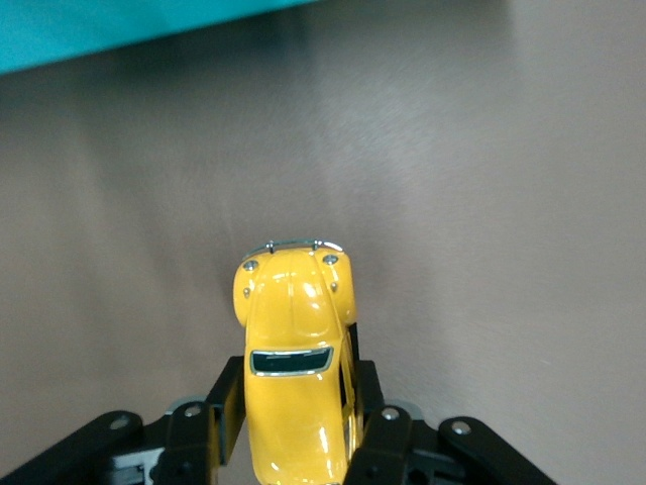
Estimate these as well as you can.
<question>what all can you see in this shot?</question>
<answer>a yellow toy car, black gripper fingers with screws, a plain grey surface and a bit of something teal in the top corner.</answer>
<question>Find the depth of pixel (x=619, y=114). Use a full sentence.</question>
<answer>The camera sees pixel (x=619, y=114) at a depth of 0.173m.</answer>
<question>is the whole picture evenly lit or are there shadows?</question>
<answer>there are soft, blurry shadows on the grey surface, especially toward the upper left.</answer>
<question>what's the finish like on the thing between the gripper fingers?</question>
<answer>smooth and glossy, with bright reflections</answer>
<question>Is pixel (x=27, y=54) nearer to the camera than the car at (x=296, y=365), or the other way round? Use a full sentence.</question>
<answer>Looking at the car at (x=296, y=365) and pixel (x=27, y=54), what sits nearer the lens is the car at (x=296, y=365).</answer>
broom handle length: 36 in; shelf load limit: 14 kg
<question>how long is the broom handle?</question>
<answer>36 in</answer>
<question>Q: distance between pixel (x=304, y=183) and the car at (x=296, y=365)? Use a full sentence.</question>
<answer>The 3D distance between pixel (x=304, y=183) and the car at (x=296, y=365) comes to 0.086m.</answer>
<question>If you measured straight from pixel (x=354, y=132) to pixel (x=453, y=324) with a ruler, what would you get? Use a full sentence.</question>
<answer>The 3D distance between pixel (x=354, y=132) and pixel (x=453, y=324) comes to 0.102m.</answer>
